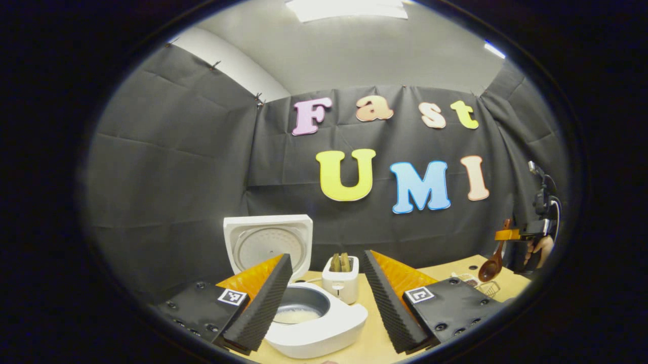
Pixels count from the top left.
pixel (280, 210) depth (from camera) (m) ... 0.666
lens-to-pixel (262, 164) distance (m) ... 0.784
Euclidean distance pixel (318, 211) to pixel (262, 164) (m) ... 0.418
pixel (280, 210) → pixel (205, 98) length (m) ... 0.787
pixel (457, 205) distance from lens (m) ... 0.424
